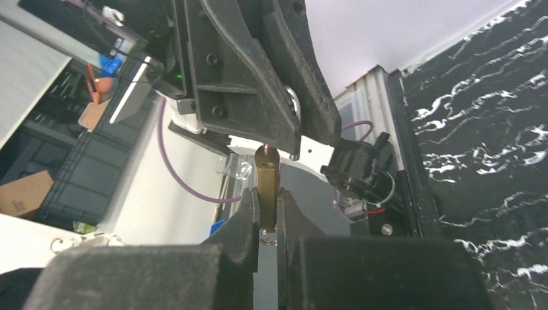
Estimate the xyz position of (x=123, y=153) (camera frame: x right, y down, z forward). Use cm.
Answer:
(-114.3, -0.9, 217.1)

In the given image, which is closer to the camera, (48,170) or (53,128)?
(48,170)

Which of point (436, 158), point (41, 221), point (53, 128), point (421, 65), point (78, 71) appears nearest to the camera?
point (436, 158)

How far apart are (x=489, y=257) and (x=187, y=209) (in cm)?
223.3

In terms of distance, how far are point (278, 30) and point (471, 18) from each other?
575mm

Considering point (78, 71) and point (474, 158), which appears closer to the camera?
point (474, 158)

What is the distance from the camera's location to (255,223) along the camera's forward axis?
0.10 m

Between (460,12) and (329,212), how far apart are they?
47.3 cm

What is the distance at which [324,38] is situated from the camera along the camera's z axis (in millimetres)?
632

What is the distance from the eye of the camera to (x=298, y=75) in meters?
0.14

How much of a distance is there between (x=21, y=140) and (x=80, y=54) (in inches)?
37.04

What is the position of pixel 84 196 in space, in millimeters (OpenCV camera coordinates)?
(-1265, 279, 1898)

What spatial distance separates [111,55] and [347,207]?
709 mm

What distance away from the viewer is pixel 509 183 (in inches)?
14.94

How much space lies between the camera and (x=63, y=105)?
93.98 inches

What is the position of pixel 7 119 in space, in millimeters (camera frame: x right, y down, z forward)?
(-1944, -260, 2083)

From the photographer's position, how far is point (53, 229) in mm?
1748

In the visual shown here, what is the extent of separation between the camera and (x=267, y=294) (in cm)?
64.2

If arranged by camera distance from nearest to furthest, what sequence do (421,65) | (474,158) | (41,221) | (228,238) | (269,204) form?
(228,238), (269,204), (474,158), (421,65), (41,221)

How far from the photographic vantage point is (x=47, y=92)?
7.684 feet

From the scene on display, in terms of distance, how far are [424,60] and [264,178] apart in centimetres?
59.6

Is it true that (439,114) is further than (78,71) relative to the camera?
No

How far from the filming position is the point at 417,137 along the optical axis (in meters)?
0.52
